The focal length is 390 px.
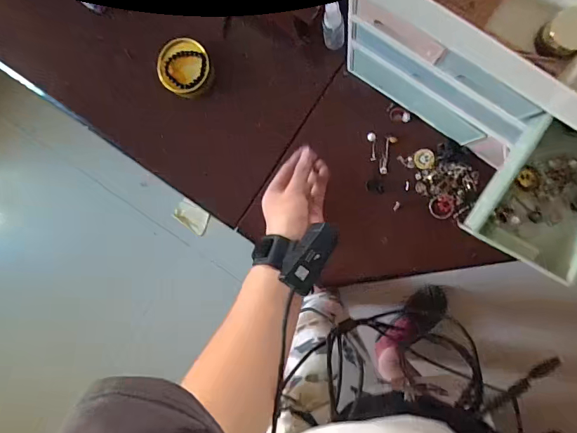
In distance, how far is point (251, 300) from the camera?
1.283 ft

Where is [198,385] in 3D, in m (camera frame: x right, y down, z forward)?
(-0.076, 0.142, 0.330)

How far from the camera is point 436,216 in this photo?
0.602m

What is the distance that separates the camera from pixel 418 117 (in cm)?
58.6

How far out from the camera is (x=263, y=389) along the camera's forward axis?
1.185ft

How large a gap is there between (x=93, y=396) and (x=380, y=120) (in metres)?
0.506

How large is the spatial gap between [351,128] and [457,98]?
19.0cm

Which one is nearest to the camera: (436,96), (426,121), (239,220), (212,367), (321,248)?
(212,367)

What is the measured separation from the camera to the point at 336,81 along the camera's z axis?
1.980 ft

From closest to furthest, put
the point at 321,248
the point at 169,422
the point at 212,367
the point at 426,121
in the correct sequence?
the point at 169,422 → the point at 212,367 → the point at 321,248 → the point at 426,121

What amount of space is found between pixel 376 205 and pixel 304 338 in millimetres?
257

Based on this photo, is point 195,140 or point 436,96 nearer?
point 436,96

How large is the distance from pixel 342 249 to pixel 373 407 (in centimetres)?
23.5

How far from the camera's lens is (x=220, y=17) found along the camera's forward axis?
0.586m

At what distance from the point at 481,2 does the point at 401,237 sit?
35.1cm

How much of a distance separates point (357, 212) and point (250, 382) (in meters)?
0.331

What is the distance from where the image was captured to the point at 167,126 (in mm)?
626

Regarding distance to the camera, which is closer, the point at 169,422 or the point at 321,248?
the point at 169,422

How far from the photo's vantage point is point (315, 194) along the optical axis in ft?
1.587

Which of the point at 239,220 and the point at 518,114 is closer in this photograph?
the point at 518,114

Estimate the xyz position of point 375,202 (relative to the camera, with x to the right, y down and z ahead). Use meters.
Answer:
(0.135, -0.021, 0.610)

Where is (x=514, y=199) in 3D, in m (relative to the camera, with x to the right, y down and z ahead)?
(0.227, -0.017, 0.394)

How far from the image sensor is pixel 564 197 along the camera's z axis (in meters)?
0.387
